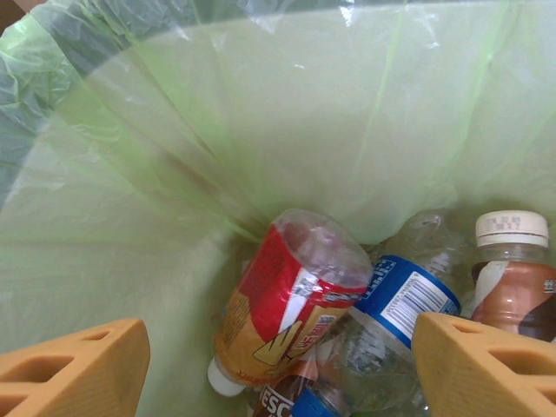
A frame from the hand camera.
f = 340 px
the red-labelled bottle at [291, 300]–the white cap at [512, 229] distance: 0.119 m
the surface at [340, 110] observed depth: 0.136 m
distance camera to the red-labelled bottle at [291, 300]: 0.173 m
